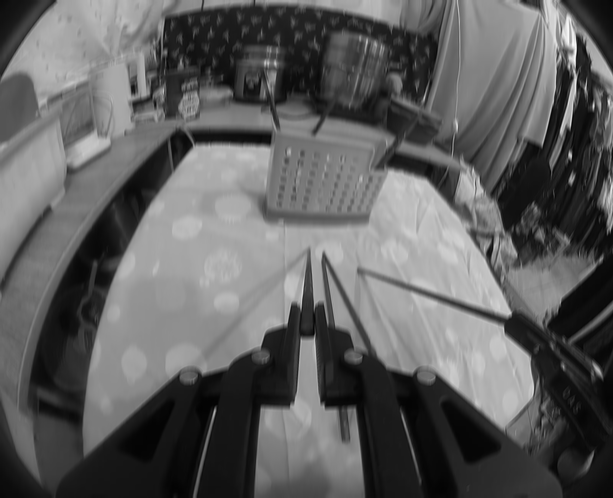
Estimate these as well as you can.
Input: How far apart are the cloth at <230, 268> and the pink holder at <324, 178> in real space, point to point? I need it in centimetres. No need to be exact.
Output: approx. 18 cm
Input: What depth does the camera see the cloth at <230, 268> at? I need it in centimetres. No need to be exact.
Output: approx. 29 cm
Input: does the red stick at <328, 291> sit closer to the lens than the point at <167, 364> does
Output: no
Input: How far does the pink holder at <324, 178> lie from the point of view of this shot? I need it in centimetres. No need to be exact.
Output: approx. 32 cm
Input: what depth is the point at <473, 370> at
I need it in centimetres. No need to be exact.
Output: approx. 24 cm
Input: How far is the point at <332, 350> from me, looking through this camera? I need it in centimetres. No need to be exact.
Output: approx. 8 cm
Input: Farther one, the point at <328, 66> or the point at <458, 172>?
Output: the point at <458, 172>
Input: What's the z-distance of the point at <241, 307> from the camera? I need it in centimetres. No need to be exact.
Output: approx. 26 cm
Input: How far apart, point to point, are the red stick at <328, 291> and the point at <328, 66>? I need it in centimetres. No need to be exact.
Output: approx. 85 cm
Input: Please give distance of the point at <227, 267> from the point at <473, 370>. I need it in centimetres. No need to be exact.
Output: approx. 37 cm
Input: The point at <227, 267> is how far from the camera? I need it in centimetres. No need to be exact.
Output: approx. 29 cm
